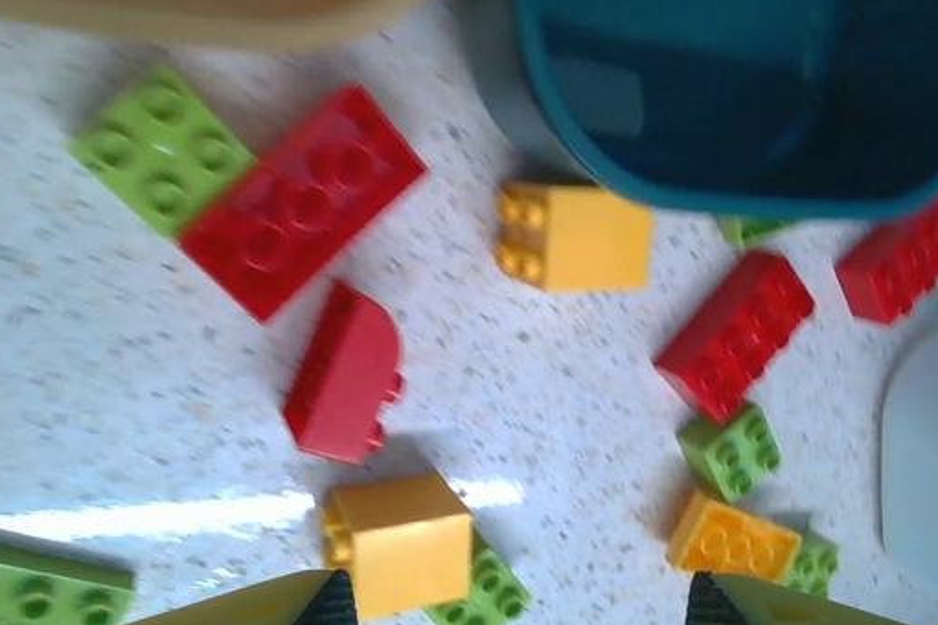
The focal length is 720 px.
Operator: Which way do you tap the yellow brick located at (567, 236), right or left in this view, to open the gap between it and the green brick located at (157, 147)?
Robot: right
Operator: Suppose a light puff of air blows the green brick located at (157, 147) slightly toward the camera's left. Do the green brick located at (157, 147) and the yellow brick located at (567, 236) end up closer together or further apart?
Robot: further apart
